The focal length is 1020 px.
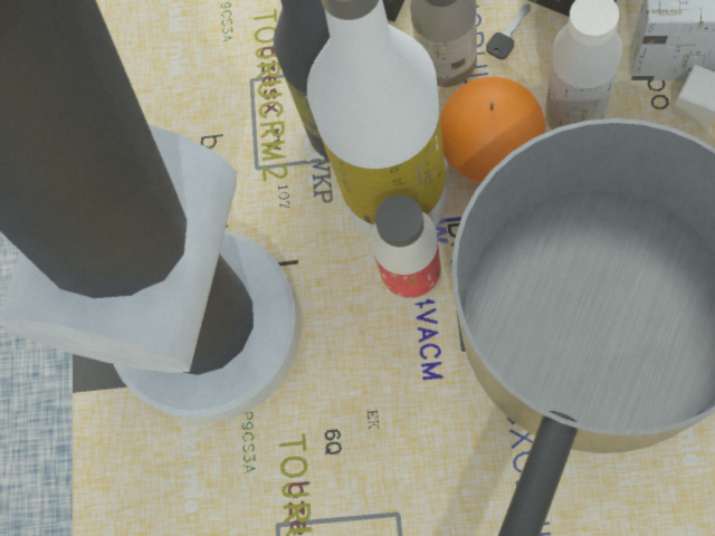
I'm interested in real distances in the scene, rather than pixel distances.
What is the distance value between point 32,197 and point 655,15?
48.2cm

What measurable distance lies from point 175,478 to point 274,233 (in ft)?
0.637

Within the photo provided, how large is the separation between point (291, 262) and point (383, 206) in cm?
15.0

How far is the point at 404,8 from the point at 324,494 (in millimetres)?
386

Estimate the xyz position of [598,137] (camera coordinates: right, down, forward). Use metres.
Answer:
(0.157, -0.085, 0.667)

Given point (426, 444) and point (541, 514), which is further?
point (426, 444)

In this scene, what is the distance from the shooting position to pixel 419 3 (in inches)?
28.00

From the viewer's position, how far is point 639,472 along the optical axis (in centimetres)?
69.4

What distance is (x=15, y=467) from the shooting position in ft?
5.368

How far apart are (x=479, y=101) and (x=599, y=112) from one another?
9.1 cm

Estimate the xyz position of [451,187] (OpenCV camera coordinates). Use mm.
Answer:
(71, -61, 770)

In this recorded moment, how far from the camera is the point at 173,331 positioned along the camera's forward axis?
534mm

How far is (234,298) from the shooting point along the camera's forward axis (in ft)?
2.181

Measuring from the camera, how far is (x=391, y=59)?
21.57 inches

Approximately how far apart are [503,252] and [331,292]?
0.425 feet

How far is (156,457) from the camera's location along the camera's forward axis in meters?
0.736

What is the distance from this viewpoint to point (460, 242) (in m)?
0.644

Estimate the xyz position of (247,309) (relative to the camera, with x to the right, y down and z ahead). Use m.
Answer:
(-0.076, 0.029, 0.704)

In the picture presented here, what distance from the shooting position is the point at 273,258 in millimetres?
736

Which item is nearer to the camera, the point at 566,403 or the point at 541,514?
the point at 541,514
